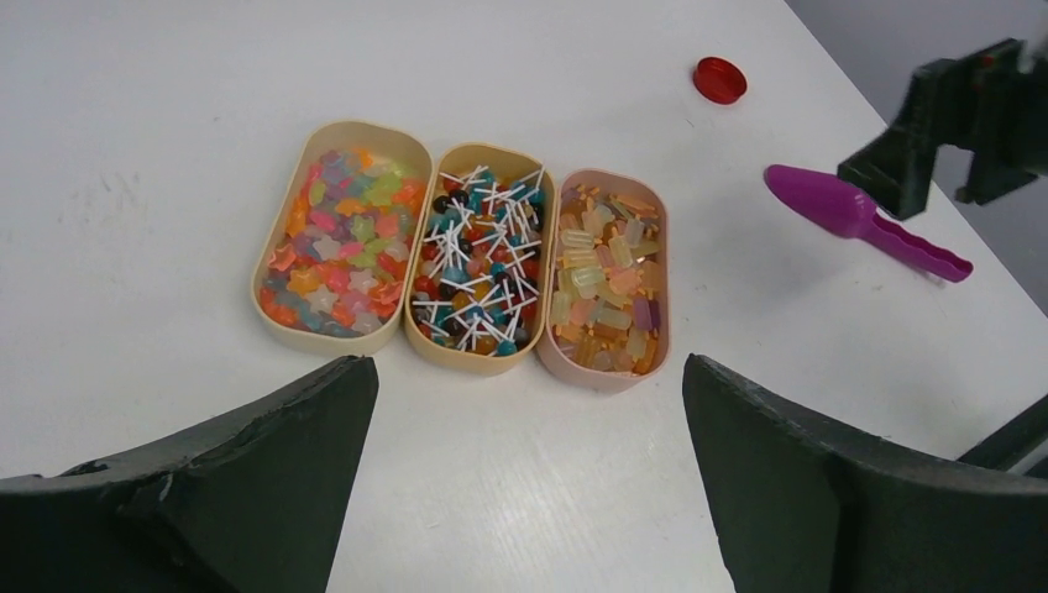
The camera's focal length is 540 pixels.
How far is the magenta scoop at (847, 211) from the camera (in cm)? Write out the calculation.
Physical size ≈ 24.6 cm
Endpoints: (765, 170), (971, 273)
Size in pixels = √((971 - 765)² + (273 - 170)²) = 230 px
Distance from the camera = focal length · physical size / size in pixels = 540 · 24.6 / 230 = 57.8 cm
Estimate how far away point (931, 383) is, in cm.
51.8
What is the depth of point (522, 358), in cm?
42.5
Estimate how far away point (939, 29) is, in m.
0.67
